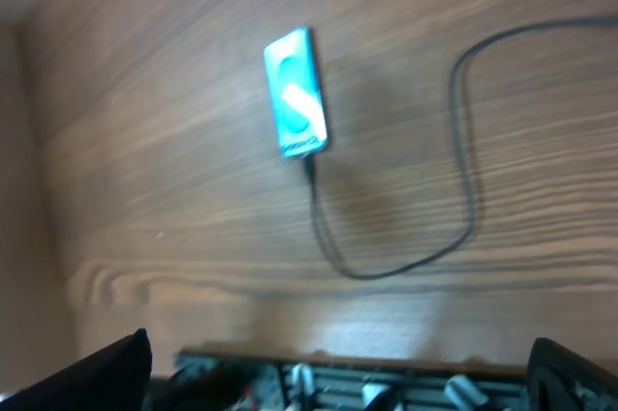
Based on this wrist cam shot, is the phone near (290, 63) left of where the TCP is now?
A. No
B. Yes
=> B
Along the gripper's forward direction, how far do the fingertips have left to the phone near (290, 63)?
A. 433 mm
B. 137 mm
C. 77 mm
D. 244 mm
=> A
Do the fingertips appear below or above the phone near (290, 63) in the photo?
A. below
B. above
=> A
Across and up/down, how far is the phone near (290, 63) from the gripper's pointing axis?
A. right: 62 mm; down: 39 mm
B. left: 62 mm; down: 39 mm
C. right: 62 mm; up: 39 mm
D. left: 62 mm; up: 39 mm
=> D
